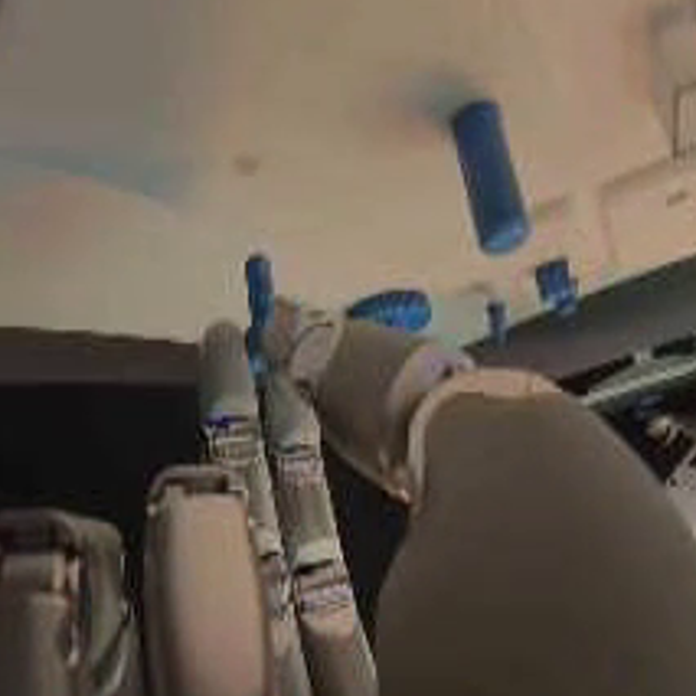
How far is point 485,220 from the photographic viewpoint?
0.413 feet

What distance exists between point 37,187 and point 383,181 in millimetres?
123

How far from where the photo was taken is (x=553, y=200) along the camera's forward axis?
0.676 feet

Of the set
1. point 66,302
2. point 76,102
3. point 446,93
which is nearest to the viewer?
point 76,102

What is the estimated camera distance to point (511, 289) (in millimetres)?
306

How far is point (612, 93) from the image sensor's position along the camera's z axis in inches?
5.57

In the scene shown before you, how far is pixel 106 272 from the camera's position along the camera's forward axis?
7.00 inches

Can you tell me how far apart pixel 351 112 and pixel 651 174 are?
0.15m

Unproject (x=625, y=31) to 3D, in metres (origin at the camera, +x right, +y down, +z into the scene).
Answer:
(0.084, -0.088, 0.117)

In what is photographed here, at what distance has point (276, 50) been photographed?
0.11m

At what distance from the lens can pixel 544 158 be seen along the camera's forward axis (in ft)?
0.57

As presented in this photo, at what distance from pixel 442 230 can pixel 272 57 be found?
0.415 ft

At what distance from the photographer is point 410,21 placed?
0.367 ft

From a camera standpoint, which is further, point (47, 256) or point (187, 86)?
point (47, 256)

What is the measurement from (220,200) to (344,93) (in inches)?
2.28

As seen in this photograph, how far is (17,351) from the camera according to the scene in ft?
0.69

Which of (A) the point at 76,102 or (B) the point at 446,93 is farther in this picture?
(B) the point at 446,93

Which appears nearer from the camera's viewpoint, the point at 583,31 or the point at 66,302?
the point at 583,31

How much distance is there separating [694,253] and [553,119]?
0.745 ft

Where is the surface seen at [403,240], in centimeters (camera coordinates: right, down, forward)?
(2.7, -4.4, 22.5)

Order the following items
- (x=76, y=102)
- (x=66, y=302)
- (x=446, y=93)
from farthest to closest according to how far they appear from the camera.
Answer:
(x=66, y=302)
(x=446, y=93)
(x=76, y=102)

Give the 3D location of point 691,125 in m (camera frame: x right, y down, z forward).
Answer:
(0.122, -0.075, 0.130)

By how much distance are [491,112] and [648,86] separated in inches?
2.71
